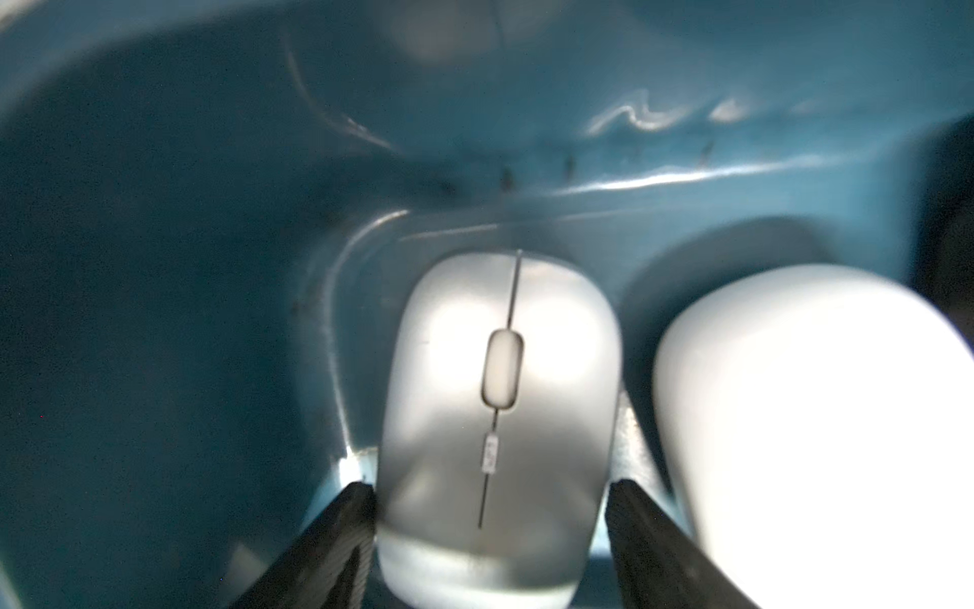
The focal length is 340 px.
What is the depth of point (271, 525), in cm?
8.4
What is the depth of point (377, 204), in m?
0.088
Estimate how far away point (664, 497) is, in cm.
10.1
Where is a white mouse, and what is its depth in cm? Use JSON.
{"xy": [498, 424], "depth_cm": 7.8}
